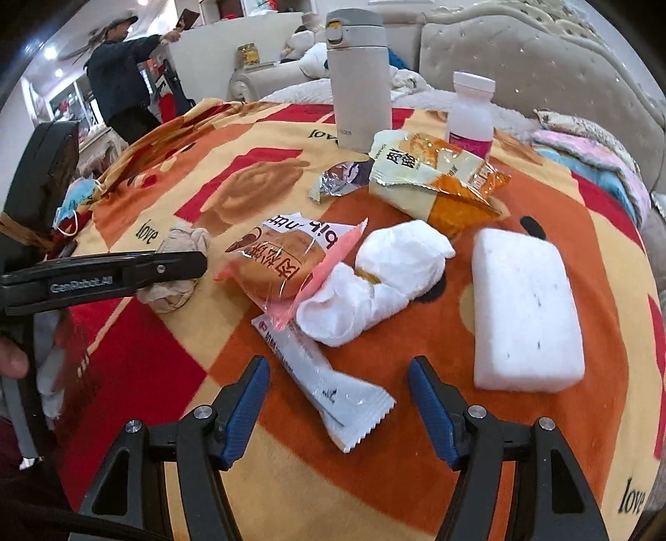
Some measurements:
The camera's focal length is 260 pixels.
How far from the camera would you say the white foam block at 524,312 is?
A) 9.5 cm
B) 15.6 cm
A
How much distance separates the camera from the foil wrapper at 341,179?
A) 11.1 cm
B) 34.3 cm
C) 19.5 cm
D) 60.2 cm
C
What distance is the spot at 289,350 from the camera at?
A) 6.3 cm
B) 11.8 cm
B
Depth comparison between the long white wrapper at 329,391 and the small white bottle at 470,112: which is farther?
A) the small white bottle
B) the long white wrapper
A
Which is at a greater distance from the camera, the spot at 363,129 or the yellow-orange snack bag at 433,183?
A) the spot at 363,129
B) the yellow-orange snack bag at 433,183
A
